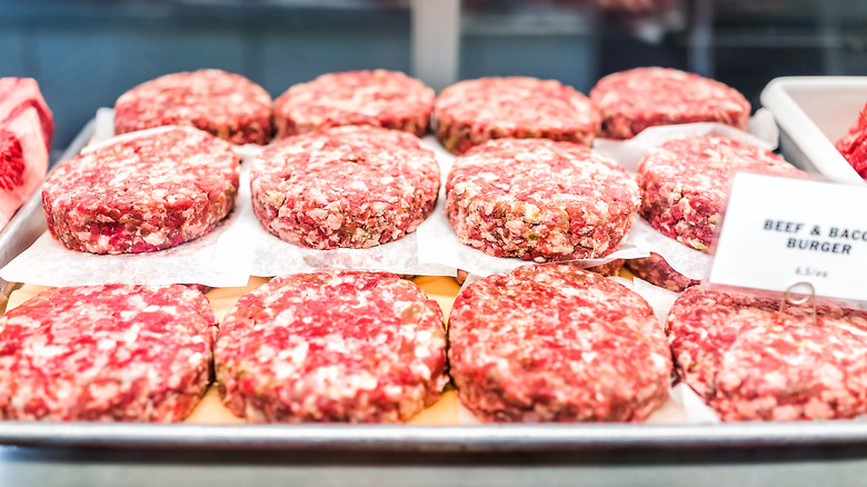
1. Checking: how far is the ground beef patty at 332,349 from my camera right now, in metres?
0.383 metres.
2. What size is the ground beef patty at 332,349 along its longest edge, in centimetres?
10.8 centimetres.
